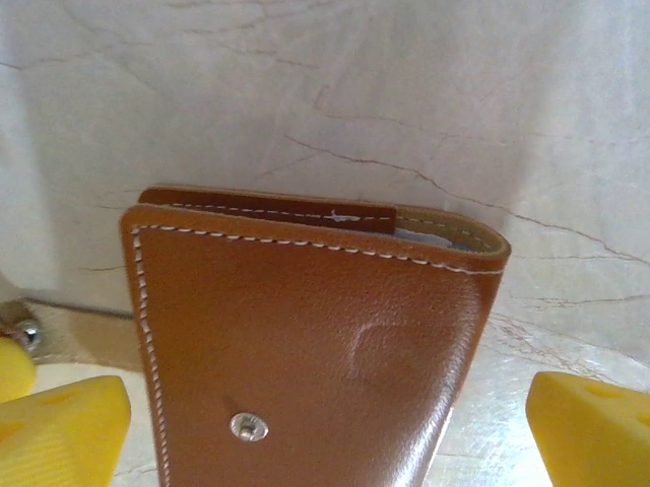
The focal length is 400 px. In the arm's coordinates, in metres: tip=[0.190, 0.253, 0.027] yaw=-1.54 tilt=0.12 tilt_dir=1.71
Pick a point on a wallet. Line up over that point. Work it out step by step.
Wallet: pixel (305, 326)
Spot straight below the gripper: (326, 395)
Gap right in the image: about -0.003 m
Gap up in the image: about 0.023 m
Image right, in the arm's axes = (cos(yaw), sin(yaw)) = (cos(-1.54), sin(-1.54)) = (0.031, -1.000)
Image up, in the arm's axes = (-sin(yaw), cos(yaw)) = (1.000, 0.031)
Move = gap right * image right + gap up * image up = -0.003 * (0.031, -1.000) + 0.023 * (1.000, 0.031) = (0.023, 0.004) m
Target = tip + move = (0.190, 0.253) + (0.023, 0.004) = (0.213, 0.257) m
Length of the move = sqrt(0.023^2 + 0.004^2) = 0.023 m
Lined up already (within 0.02 m)? 0.023 >= 0.02, so no
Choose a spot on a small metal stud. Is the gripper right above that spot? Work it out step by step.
Small metal stud: pixel (249, 427)
Spot straight below the gripper: (326, 395)
Gap right in the image: about -0.018 m
Gap up in the image: about -0.009 m
Image right, in the arm's axes = (cos(yaw), sin(yaw)) = (cos(-1.54), sin(-1.54)) = (0.031, -1.000)
Image up, in the arm's axes = (-sin(yaw), cos(yaw)) = (1.000, 0.031)
Move = gap right * image right + gap up * image up = -0.018 * (0.031, -1.000) + (-0.009) * (1.000, 0.031) = (-0.010, 0.018) m
Target = tip + move = (0.190, 0.253) + (-0.010, 0.018) = (0.180, 0.271) m
Length of the move = sqrt((-0.010)^2 + 0.018^2) = 0.021 m
Lined up (within 0.02 m)? 0.021 >= 0.02, so no
